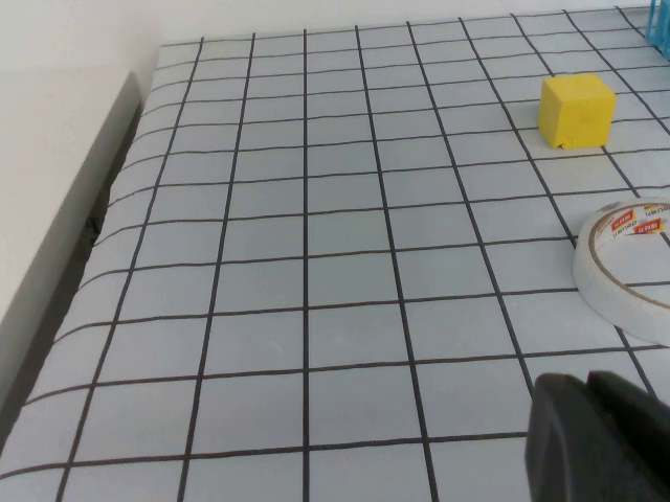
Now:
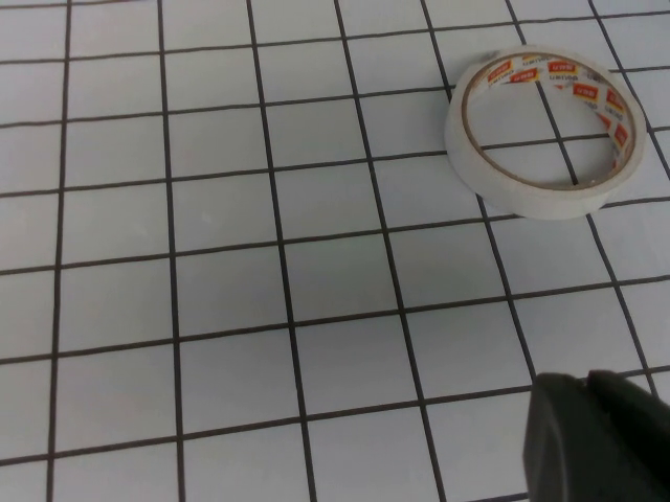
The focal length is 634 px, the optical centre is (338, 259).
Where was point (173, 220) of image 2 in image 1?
[310, 340]
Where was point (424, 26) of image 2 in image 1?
[542, 192]
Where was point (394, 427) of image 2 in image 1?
out of view
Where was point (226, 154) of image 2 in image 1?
[360, 288]
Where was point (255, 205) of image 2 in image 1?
[388, 330]
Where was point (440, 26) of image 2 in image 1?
[558, 192]
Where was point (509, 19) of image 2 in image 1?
[624, 185]
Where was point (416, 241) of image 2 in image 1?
[555, 366]
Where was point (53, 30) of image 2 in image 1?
[216, 200]
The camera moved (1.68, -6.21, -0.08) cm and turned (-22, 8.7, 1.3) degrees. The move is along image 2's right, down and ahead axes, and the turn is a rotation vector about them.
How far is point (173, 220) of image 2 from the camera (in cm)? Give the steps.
Same point in image 1: (310, 340)
Lens distortion: small
With the camera's turn undone = (310, 340) rotated by (22, -8.7, -1.3) degrees = (208, 93)
Parallax in y = 93 − 220 = -127 px
Pixels from centre = 93 − 259 = -166 px
Depth = (focal length × move down − pixels from centre × move ahead) / parallax = (634 × (-6.21) − (-166) × (-0.08)) / (-127) = (-3937.14 − 13.28) / (-127) = -3950.42 / (-127) = 31.1 cm
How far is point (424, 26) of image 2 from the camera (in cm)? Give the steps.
Same point in image 1: (542, 192)
Lens distortion: small
With the camera's turn undone = (542, 192) rotated by (22, -8.7, -1.3) degrees = (453, -75)
Parallax in y = -75 − 26 = -101 px
Pixels from centre = -75 − 259 = -334 px
Depth = (focal length × move down − pixels from centre × move ahead) / parallax = (634 × (-6.21) − (-334) × (-0.08)) / (-101) = (-3937.14 − 26.72) / (-101) = -3963.86 / (-101) = 39.2 cm
